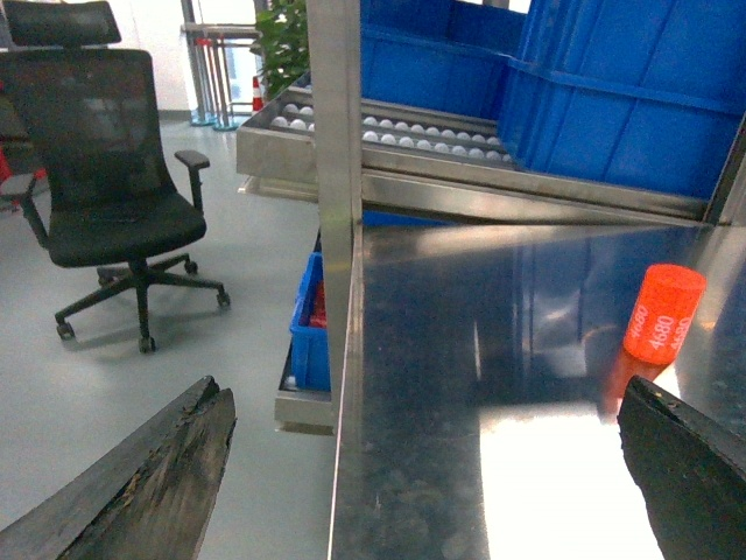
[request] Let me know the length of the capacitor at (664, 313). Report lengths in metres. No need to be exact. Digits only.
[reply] 0.09
